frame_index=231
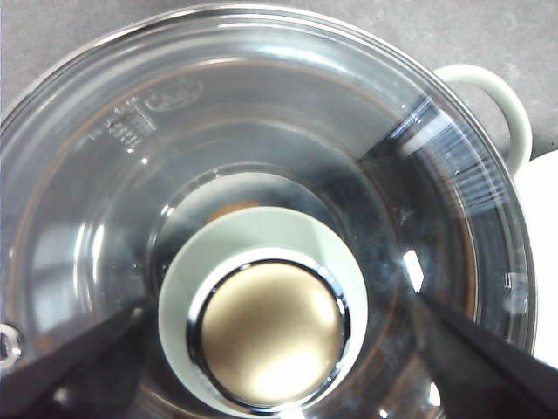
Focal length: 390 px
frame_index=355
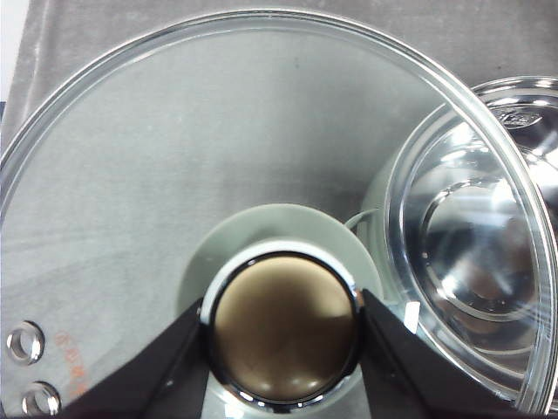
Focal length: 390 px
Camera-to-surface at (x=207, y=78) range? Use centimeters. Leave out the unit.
48.9
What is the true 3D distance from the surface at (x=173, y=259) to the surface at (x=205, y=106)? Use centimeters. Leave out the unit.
18.6
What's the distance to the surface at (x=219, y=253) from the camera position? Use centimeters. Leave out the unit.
12.8
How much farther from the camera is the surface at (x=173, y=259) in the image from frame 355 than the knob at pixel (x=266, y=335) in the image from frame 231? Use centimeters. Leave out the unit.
32.7
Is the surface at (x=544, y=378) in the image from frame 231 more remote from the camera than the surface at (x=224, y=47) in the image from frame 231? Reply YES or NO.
NO
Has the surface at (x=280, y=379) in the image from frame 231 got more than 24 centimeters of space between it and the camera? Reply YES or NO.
NO
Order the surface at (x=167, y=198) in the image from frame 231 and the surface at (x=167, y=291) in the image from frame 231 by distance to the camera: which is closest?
surface at (x=167, y=291) in the image from frame 231
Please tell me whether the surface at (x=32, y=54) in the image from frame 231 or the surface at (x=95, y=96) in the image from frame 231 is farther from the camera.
surface at (x=32, y=54) in the image from frame 231
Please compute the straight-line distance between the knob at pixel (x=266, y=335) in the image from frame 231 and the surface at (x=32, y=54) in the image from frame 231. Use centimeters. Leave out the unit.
29.6
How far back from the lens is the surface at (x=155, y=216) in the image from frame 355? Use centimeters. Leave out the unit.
44.9
